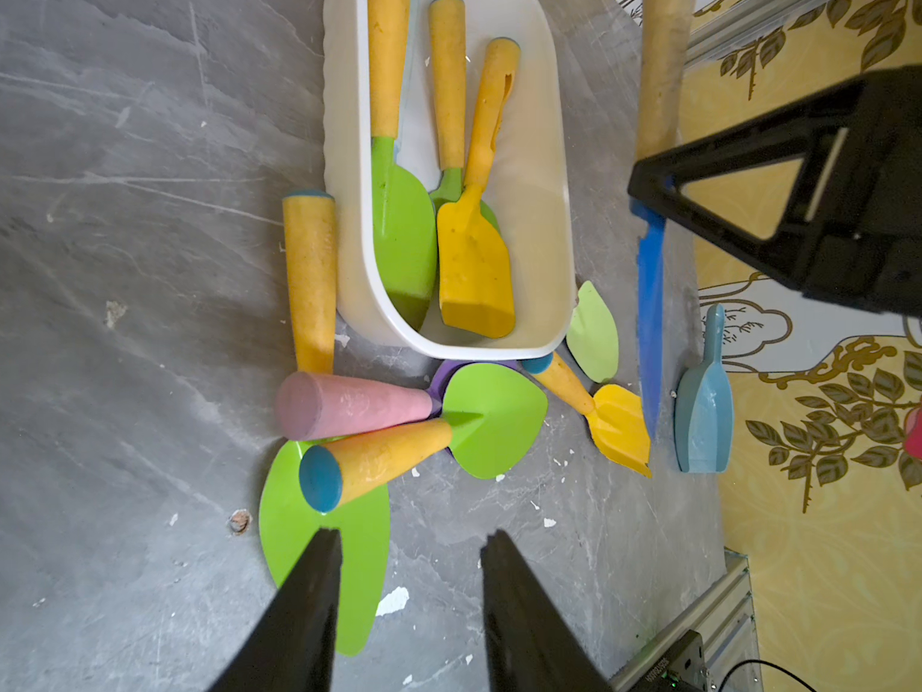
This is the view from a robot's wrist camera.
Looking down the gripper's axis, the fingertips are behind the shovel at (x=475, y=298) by 8 inches.
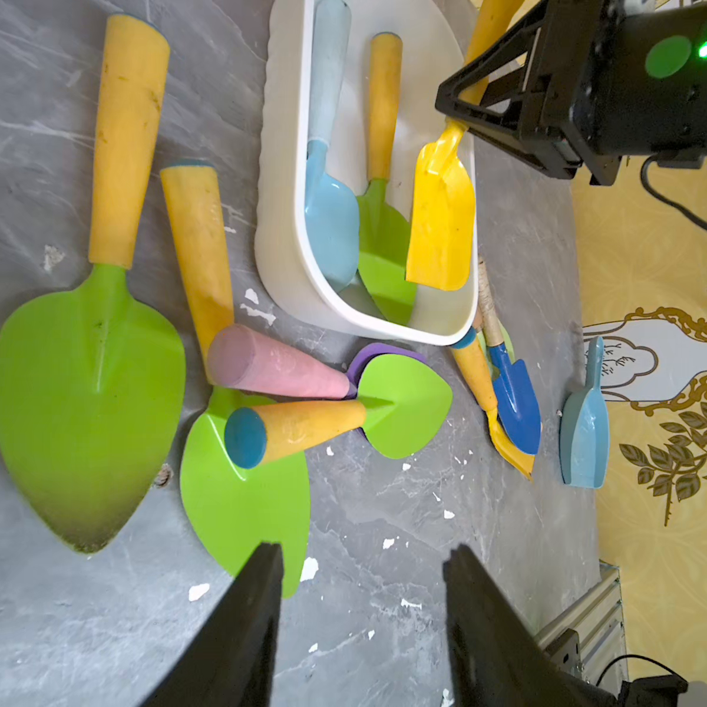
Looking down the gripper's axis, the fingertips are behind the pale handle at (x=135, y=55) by 6 inches.
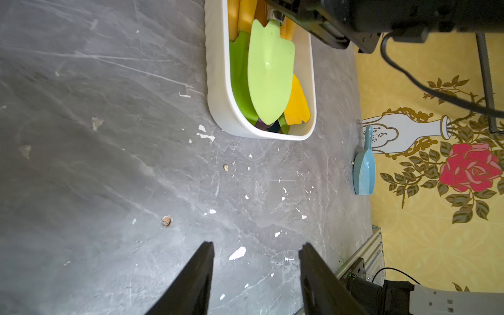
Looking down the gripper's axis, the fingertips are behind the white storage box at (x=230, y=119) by 5 inches.
